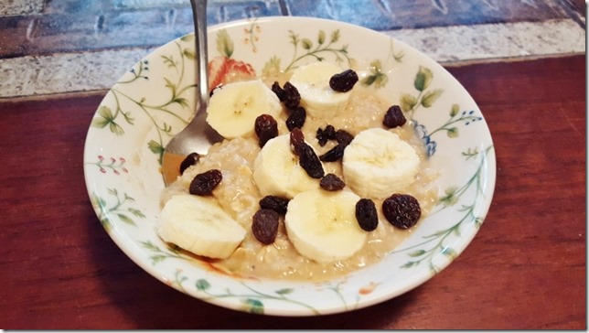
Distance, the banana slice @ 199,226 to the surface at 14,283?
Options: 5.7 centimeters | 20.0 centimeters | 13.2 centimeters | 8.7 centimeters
8.7 centimeters
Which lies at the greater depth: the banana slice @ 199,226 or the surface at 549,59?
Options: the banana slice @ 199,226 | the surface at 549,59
the surface at 549,59
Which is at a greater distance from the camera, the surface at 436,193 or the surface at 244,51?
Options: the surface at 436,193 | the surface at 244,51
the surface at 244,51
